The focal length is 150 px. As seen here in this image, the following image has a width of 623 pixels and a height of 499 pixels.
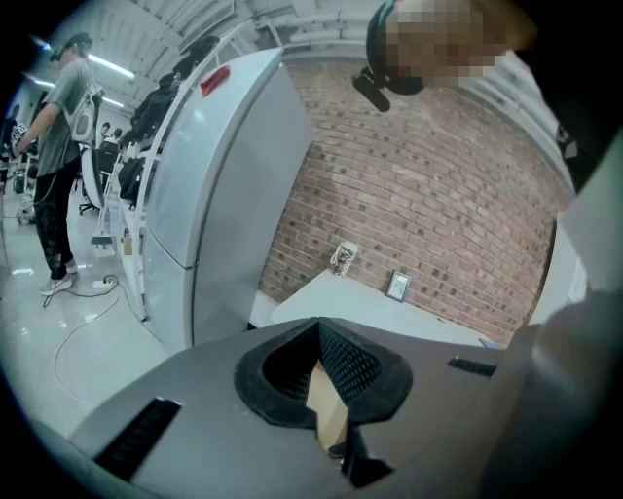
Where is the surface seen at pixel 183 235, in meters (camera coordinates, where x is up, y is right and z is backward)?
(0.038, -0.410, -0.368)

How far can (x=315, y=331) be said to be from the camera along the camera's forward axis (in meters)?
0.097

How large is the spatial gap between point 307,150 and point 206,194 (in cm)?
64.6

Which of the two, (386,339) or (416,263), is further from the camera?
(416,263)

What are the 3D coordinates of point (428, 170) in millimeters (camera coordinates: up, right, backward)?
(446, 652, -661)

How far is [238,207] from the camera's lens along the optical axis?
0.516 metres

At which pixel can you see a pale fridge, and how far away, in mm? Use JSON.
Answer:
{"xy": [214, 195], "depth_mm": 399}

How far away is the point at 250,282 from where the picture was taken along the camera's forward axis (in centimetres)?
81.9

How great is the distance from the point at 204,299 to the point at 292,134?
2.750ft

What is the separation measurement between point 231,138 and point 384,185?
29.56 inches

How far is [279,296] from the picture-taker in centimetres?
95.9

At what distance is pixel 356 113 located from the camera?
2.433 feet

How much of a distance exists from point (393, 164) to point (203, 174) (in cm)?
89.7

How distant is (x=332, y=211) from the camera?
832mm

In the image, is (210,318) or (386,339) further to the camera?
(210,318)

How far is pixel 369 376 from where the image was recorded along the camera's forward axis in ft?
0.185

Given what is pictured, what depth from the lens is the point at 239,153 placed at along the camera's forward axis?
1.343 feet

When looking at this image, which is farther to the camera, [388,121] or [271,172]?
[388,121]
